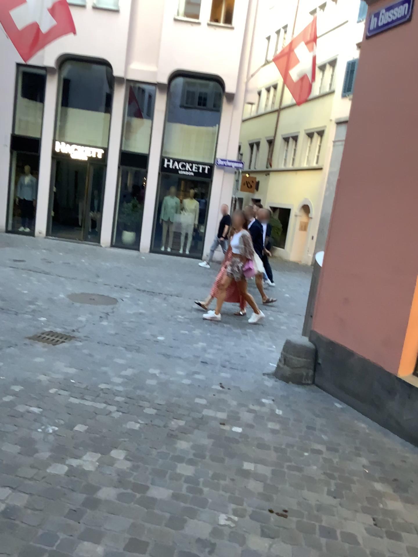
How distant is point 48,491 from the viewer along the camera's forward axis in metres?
2.15

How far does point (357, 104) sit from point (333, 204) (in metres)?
0.91

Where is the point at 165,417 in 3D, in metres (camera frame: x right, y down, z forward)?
(-0.30, 1.01, 3.19)

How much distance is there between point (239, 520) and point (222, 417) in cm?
120

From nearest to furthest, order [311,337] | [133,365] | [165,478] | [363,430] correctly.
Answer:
[165,478] < [363,430] < [133,365] < [311,337]

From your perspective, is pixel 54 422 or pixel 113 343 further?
pixel 113 343

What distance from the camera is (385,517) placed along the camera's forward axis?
2.32 meters

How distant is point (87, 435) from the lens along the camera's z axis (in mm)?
2764

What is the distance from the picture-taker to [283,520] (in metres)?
2.20

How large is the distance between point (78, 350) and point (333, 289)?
8.16 feet

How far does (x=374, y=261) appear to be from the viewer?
12.5 ft

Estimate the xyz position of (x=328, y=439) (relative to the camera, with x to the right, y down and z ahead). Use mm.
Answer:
(842, 1168, 3230)

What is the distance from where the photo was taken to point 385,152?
12.4 ft

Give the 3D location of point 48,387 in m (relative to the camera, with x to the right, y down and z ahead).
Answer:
(-1.18, 0.85, 3.42)

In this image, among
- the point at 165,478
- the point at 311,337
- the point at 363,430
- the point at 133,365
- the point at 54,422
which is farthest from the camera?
the point at 311,337

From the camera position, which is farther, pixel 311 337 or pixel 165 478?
pixel 311 337

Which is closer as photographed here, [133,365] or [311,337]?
[133,365]

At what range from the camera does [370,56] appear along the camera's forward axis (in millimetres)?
4027

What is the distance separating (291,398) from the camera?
3.99m

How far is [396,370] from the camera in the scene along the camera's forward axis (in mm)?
3469

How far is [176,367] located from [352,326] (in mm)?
1653

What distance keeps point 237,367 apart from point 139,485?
94.8 inches

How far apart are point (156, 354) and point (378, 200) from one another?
101 inches
